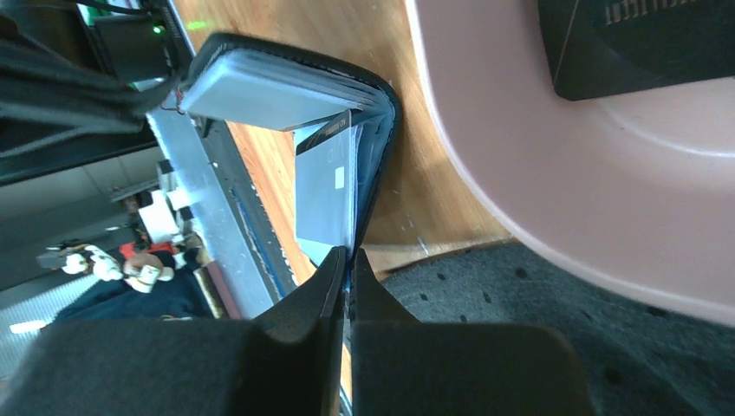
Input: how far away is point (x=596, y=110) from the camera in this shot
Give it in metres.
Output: Maybe 0.082 m.
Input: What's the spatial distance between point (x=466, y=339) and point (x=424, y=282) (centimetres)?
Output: roughly 13.8 cm
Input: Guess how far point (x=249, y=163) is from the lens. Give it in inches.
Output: 13.4 in from the camera.
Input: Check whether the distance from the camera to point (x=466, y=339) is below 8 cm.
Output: Yes
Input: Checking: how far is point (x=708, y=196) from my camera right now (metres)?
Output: I'd estimate 0.068 m.
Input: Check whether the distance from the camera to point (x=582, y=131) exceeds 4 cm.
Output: Yes
